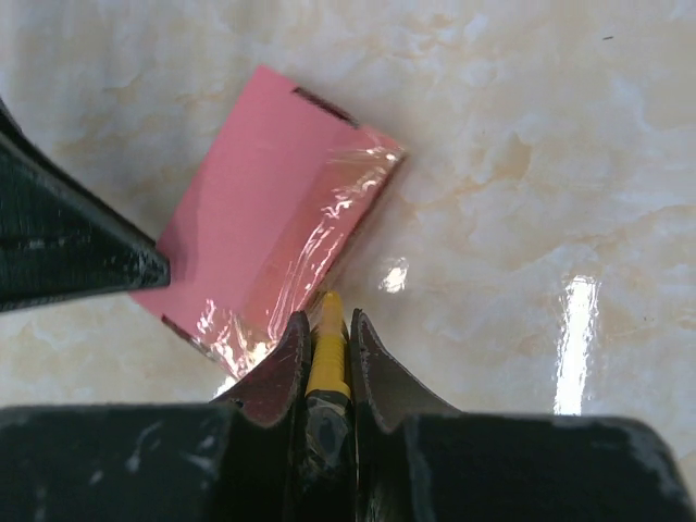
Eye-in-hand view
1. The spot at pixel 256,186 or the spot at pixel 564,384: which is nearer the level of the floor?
the spot at pixel 564,384
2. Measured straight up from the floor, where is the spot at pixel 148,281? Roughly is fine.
5 centimetres
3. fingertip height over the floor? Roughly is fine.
6 centimetres
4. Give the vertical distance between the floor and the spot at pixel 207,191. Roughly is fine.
3 centimetres
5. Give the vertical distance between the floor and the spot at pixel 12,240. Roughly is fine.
8 centimetres
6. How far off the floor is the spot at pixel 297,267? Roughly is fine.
3 centimetres
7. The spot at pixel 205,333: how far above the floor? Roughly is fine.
3 centimetres
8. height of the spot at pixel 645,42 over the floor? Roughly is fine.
0 centimetres
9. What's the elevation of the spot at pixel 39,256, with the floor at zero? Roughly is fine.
8 centimetres
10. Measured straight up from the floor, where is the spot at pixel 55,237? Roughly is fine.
7 centimetres
